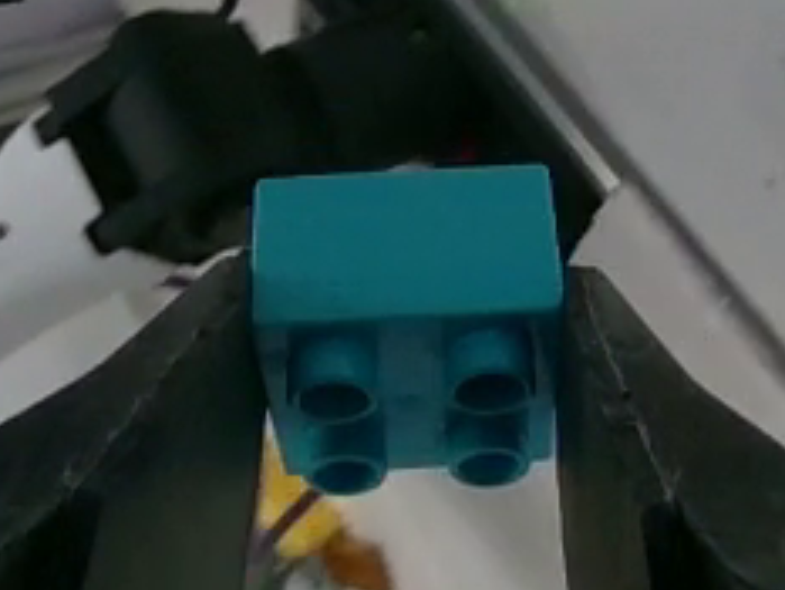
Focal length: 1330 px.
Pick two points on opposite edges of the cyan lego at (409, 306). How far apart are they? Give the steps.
Actual size: about 3.4 cm
Edge pixels: (400, 174), (420, 466)
Size in pixels = sqrt((420 - 400)^2 + (466 - 174)^2) = 293 px
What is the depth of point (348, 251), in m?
0.14
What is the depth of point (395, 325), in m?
0.14
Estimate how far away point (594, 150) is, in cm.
47.9
